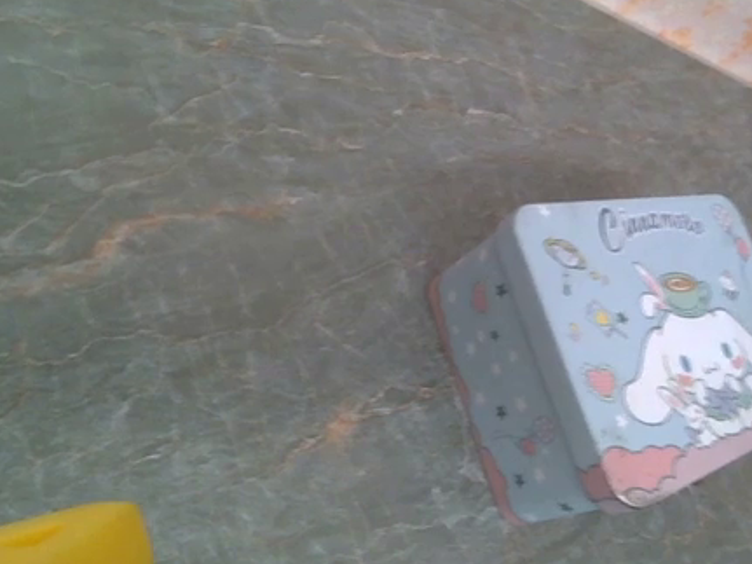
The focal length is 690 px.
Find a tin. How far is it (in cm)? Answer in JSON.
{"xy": [628, 360], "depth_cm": 28.5}
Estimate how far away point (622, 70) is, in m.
0.53
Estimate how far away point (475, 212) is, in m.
0.38
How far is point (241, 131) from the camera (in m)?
0.31
